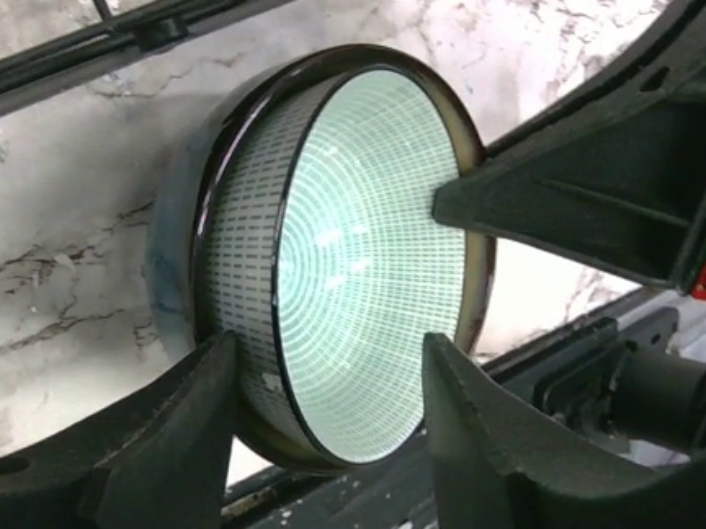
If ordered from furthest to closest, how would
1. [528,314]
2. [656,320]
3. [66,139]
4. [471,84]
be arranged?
[656,320], [528,314], [471,84], [66,139]

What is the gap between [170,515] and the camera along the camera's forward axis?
0.308 ft

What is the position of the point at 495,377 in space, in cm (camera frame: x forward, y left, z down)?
(35.6, -8.0, 6.3)

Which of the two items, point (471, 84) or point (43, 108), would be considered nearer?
point (43, 108)

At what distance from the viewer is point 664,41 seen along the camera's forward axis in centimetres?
18.9

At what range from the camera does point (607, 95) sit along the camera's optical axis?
0.632 ft

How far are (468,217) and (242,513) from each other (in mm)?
149

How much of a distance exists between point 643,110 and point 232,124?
0.114 metres

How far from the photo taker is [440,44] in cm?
28.9

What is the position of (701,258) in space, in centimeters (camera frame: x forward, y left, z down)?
(19.0, -10.5, -0.2)

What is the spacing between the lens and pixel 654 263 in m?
0.205

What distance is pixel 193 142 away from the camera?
165 mm

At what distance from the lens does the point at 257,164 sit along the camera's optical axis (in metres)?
0.148

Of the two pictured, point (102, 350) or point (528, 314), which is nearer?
point (102, 350)

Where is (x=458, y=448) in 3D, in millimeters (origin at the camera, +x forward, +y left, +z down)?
(95, -16, 27)

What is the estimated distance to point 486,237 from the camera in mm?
229

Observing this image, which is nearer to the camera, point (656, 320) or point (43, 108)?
point (43, 108)

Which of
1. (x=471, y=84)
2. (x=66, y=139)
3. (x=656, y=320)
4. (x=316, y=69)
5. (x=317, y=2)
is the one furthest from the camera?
(x=656, y=320)

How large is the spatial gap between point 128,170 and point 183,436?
4.91 inches

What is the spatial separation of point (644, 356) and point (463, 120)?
0.986 feet

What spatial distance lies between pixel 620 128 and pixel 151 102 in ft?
0.472

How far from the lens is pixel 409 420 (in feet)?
0.680
